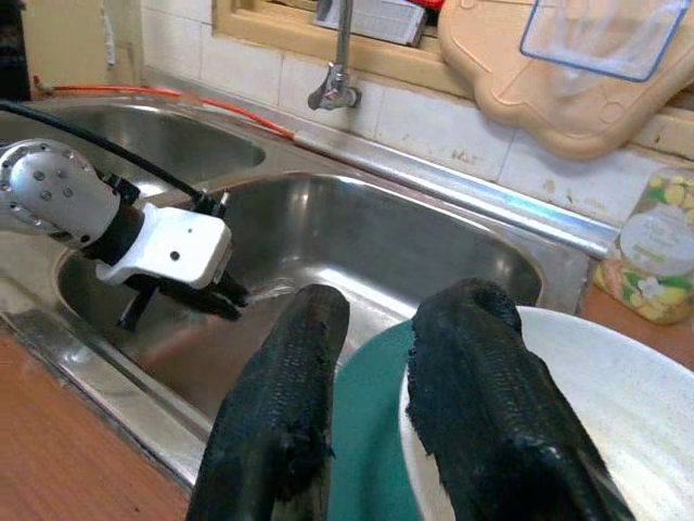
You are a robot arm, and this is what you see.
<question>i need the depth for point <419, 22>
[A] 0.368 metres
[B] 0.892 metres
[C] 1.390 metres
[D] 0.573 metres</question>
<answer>[D] 0.573 metres</answer>
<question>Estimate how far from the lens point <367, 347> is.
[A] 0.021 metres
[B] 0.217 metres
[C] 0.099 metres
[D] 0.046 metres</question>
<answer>[B] 0.217 metres</answer>
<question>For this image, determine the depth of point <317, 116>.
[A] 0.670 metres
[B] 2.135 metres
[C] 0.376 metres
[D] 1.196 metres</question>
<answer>[A] 0.670 metres</answer>
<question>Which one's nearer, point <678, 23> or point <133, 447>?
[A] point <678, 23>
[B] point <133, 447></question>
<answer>[B] point <133, 447></answer>
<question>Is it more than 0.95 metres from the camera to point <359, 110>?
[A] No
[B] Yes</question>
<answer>[A] No</answer>
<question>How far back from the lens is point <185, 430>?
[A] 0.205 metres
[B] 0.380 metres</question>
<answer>[A] 0.205 metres</answer>
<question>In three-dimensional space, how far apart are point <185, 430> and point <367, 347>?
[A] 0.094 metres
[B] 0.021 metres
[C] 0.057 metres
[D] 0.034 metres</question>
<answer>[A] 0.094 metres</answer>
